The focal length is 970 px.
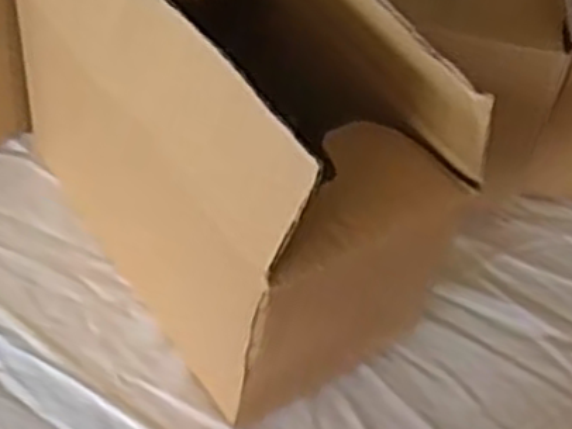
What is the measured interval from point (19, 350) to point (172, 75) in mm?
163

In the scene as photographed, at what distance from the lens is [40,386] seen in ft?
1.36

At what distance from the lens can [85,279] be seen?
1.456 ft

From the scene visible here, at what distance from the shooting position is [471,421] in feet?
1.41

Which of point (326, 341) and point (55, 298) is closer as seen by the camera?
point (326, 341)

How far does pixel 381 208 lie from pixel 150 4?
0.347ft

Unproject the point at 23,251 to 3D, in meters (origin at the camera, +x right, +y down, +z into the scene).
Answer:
(-0.123, 0.017, 0.449)

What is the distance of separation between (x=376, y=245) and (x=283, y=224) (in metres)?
0.04

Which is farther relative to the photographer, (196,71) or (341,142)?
(341,142)

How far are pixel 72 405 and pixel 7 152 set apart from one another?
0.464 feet

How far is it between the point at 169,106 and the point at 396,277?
0.369 feet

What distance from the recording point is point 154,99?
13.42 inches

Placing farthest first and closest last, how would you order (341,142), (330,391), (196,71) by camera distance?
(330,391) > (341,142) > (196,71)

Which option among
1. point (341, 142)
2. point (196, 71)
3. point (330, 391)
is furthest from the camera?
point (330, 391)

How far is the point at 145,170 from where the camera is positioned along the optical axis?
0.37 m

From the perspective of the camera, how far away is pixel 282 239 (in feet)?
1.01

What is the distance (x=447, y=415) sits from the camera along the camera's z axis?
431mm

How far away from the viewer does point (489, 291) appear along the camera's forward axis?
0.47 m

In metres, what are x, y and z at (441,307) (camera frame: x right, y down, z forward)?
(0.073, 0.044, 0.461)

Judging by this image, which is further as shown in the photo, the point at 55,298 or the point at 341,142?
the point at 55,298

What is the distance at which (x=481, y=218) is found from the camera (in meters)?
0.49

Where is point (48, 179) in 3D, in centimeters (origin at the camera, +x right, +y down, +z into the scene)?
(-11.8, -1.8, 47.5)

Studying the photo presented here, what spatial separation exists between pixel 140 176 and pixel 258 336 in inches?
3.49
